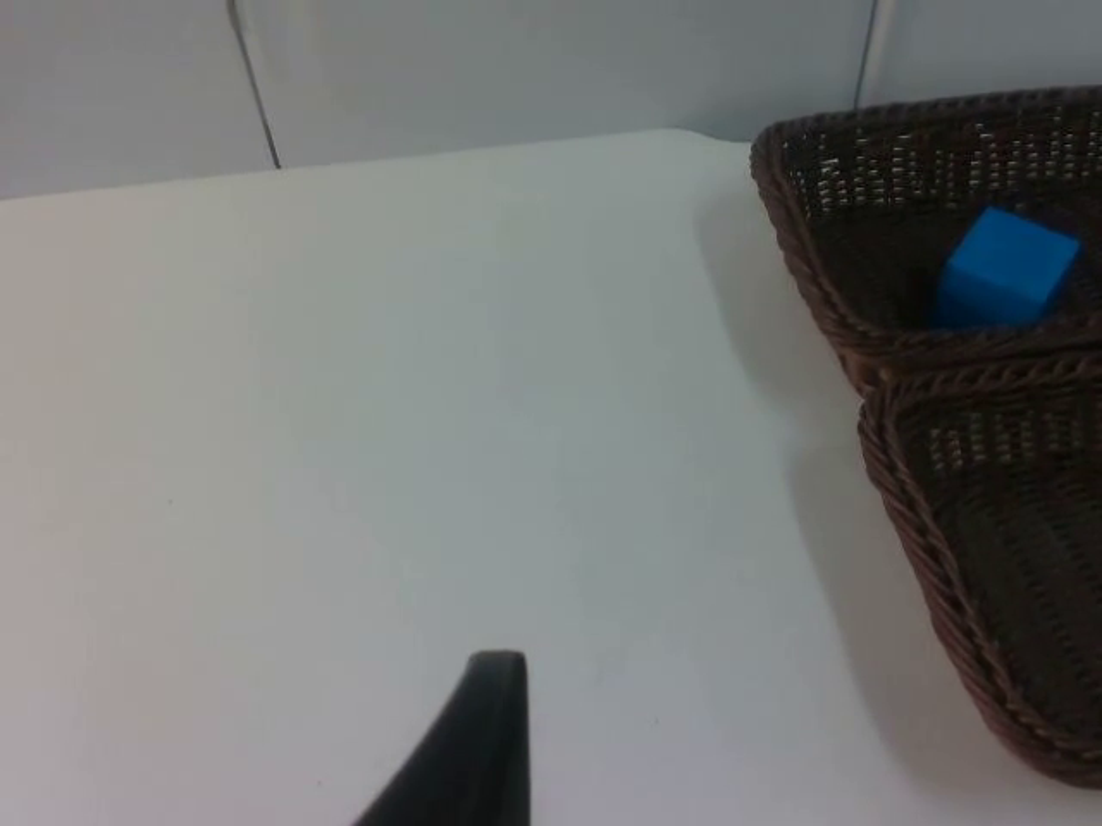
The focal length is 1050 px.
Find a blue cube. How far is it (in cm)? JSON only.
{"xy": [1004, 269], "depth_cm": 51.7}
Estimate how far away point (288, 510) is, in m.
0.52
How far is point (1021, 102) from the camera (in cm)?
60.4
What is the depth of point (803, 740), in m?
0.43
